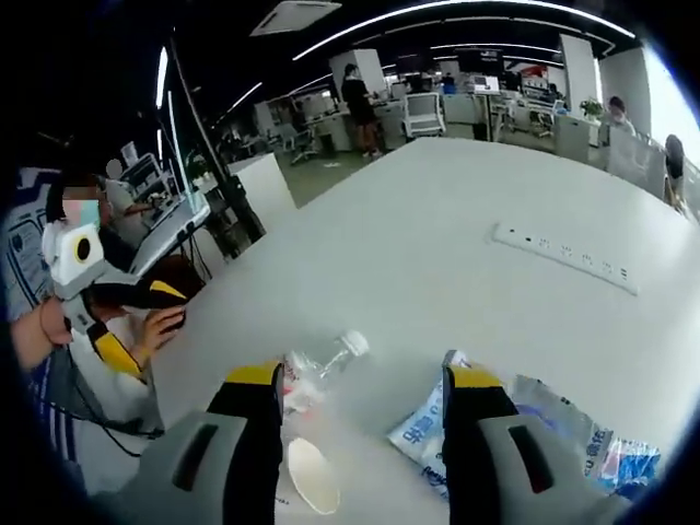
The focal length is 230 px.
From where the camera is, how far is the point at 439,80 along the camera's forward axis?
142.39 inches

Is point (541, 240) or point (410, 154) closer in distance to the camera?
point (541, 240)

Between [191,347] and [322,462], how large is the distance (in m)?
0.306

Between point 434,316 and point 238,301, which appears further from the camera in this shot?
point 238,301

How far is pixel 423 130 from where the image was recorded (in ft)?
7.846

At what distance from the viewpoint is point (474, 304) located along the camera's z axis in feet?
0.825

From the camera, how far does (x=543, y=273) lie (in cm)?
24.7

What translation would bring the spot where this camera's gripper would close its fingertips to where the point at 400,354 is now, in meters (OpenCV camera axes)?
(0.032, 0.040, 0.105)

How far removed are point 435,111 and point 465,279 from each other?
9.289ft

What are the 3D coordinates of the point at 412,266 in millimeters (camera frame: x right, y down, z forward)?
(74, 1, 325)

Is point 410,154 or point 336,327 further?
point 410,154

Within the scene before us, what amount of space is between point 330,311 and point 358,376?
0.339ft

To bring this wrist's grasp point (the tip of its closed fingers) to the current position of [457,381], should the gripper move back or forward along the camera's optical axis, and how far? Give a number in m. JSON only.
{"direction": "back", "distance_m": 0.045}

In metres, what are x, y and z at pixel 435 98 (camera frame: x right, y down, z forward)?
(0.890, -1.986, 2.113)

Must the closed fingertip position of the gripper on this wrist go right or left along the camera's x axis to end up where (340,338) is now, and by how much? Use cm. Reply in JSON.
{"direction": "left", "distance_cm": 3.1}

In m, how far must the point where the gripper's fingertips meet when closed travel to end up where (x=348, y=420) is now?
0.119

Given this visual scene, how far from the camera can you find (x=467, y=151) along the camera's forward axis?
0.638m

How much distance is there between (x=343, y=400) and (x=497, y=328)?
18.3cm

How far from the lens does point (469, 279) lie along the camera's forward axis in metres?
0.281

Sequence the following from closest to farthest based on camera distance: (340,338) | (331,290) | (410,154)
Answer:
(340,338) < (331,290) < (410,154)

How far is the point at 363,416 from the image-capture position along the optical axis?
7.53 inches

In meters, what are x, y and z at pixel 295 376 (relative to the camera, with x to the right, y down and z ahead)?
(-0.058, 0.098, 0.182)

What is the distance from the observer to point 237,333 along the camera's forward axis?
31.1 centimetres

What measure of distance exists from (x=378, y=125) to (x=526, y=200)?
11.055 ft

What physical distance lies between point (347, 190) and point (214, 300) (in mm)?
416

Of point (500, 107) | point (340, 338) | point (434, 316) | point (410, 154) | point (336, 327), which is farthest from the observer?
point (500, 107)

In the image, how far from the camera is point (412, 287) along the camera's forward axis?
29.7cm
